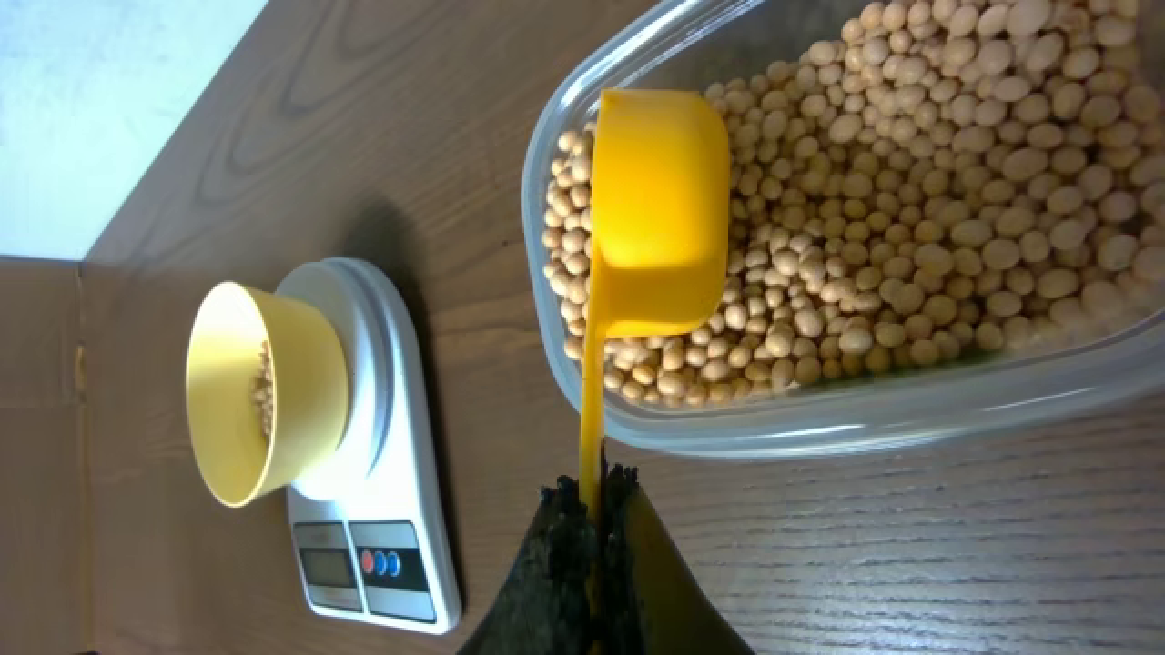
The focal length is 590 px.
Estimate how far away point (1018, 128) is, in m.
0.13
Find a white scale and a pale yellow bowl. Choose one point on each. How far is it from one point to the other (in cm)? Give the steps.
White scale: at (370, 539), depth ≈ 33.6 cm
Pale yellow bowl: at (310, 408), depth ≈ 29.3 cm
Difference in the image plane ≈ 8.2 cm
Depth difference = 33.6 - 29.3 = 4.3 cm
Total distance = sqrt(difference in the image plane^2 + depth difference^2) = sqrt(8.2^2 + 4.3^2) = 9.3 cm
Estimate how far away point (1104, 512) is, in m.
0.15
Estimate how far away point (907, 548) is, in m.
0.18
